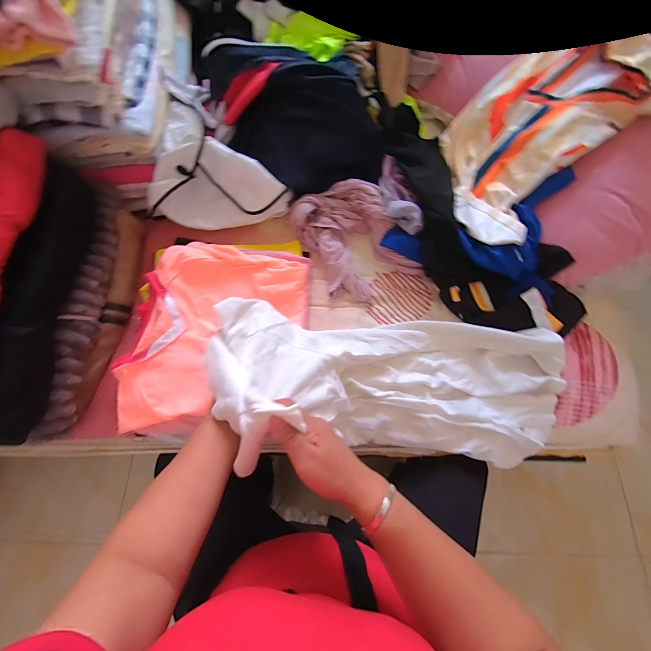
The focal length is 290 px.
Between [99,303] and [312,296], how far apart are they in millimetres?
398

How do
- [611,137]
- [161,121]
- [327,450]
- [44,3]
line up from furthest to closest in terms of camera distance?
[161,121], [611,137], [44,3], [327,450]

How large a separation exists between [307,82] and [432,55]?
1.161ft

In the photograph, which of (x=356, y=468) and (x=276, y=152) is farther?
(x=276, y=152)

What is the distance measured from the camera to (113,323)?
581mm

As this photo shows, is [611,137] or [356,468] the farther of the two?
[611,137]

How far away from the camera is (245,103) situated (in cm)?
59.3

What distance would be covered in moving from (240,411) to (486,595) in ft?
0.937

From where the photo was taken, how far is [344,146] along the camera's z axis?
1.990 feet

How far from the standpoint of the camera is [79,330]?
20.01 inches

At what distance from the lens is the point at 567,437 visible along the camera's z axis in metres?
0.533

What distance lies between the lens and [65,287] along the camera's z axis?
0.492 meters

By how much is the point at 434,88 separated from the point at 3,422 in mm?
1061

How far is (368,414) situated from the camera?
530 mm

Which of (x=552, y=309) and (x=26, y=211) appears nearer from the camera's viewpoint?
(x=26, y=211)

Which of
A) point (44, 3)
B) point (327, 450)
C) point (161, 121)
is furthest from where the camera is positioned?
point (161, 121)

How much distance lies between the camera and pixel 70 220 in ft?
1.668

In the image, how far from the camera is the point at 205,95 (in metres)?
0.675

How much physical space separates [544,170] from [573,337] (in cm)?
32.2

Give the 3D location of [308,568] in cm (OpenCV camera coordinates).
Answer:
(-2.1, 30.2, 36.4)

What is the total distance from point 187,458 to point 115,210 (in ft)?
1.660

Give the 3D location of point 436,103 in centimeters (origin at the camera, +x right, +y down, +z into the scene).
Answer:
(27.7, -55.2, 72.8)

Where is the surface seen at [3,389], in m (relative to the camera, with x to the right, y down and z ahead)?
(-0.463, 0.092, 0.421)
